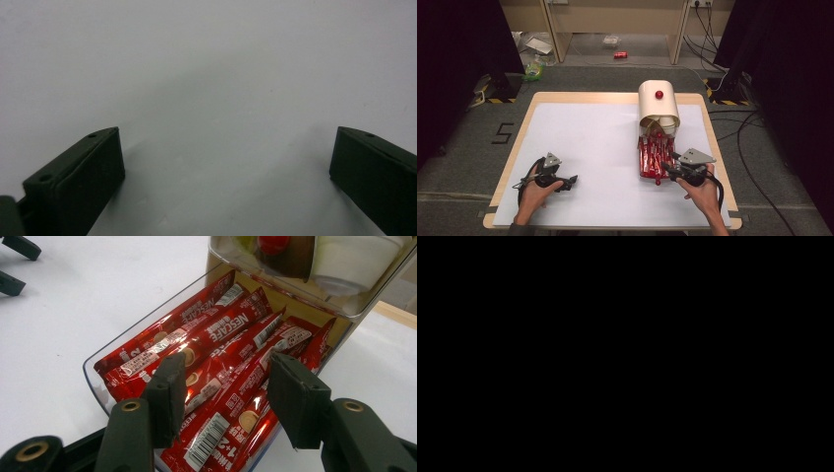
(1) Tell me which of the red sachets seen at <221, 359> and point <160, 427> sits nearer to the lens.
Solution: Point <160, 427>
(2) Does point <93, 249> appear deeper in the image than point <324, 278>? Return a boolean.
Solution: True
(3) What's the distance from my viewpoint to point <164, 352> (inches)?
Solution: Approximately 6 inches
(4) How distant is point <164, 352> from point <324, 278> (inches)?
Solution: Approximately 4 inches
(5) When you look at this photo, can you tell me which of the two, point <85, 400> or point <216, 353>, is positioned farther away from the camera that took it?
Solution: Point <85, 400>
